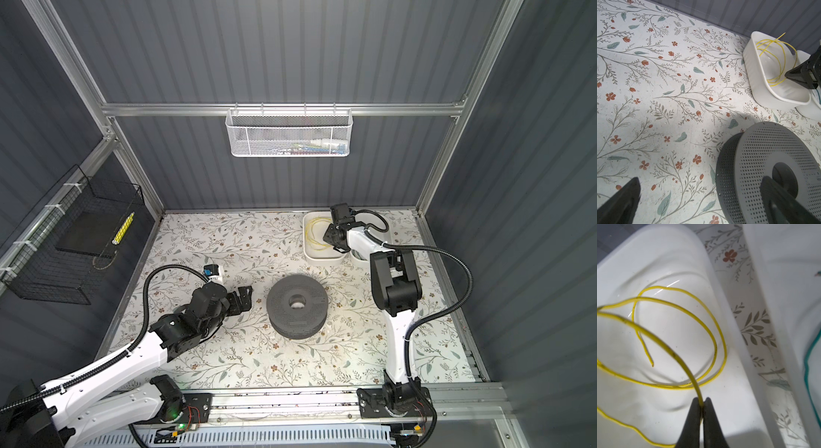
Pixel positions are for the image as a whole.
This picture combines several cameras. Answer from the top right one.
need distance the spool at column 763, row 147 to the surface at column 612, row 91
11.7 inches
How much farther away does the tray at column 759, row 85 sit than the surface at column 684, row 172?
4.6 inches
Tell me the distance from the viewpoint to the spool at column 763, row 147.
9.1 inches
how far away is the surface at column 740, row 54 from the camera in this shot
17.6 inches
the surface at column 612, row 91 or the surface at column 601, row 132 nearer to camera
the surface at column 601, row 132
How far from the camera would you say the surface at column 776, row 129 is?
10.3 inches
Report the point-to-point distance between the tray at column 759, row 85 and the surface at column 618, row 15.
15.9 inches
